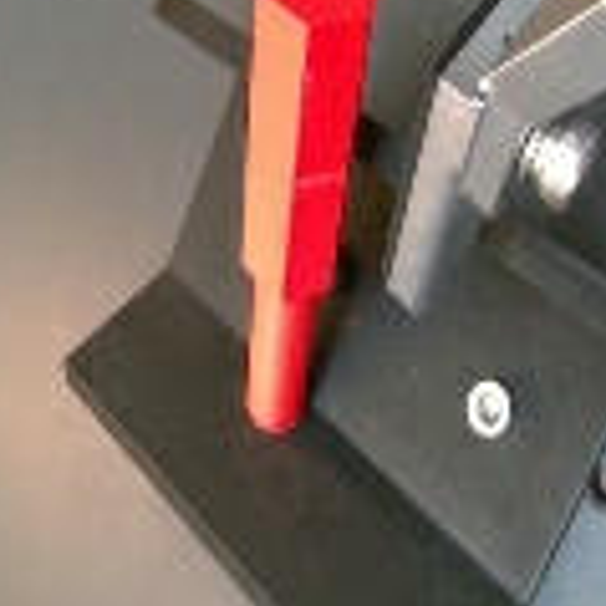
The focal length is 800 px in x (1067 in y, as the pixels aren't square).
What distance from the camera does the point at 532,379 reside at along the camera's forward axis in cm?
19.0

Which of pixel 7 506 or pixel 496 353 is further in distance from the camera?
pixel 7 506

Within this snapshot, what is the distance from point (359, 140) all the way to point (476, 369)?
0.06 metres

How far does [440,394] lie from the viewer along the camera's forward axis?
0.655 ft

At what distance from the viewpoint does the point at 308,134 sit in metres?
0.14

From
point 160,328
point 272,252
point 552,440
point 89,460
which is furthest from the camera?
point 89,460

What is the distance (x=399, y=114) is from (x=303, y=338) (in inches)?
2.23

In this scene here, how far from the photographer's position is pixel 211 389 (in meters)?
0.21

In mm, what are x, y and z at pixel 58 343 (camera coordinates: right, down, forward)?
(-85, 11, 268)

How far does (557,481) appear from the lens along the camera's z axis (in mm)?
187

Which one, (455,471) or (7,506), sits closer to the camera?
(455,471)

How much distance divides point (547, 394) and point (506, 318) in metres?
0.02

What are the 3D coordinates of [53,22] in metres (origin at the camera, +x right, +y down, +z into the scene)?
(-0.090, -0.076, 0.275)

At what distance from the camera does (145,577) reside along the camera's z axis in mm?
247

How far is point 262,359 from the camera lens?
0.19 m

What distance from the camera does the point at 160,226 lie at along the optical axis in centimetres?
25.0

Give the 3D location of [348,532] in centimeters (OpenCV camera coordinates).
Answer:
(1.0, 4.1, 19.5)

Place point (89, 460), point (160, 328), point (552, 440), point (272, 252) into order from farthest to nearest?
point (89, 460) → point (160, 328) → point (552, 440) → point (272, 252)

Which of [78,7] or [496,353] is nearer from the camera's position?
[496,353]

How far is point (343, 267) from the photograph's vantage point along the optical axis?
0.21 m

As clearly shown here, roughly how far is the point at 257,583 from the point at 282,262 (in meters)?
0.06

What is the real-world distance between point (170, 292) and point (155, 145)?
4.1cm

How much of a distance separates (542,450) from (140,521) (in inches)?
4.87
